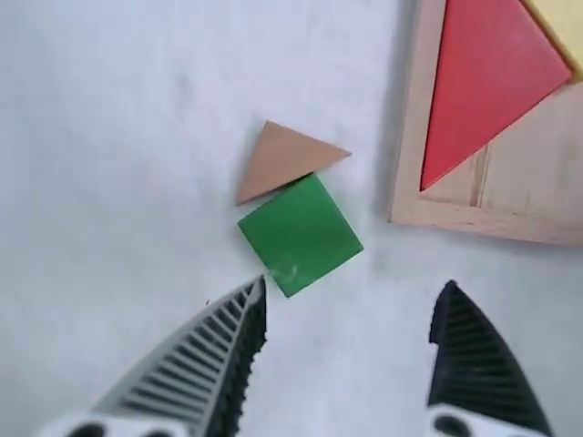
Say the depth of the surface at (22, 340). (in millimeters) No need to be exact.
around 169 mm
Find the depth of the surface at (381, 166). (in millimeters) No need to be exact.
around 157 mm
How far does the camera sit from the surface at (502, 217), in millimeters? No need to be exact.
around 148 mm
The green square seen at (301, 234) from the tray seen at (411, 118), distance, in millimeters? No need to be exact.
around 57 mm
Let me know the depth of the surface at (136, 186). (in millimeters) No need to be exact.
around 162 mm
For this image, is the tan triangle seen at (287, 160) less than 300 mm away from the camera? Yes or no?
yes
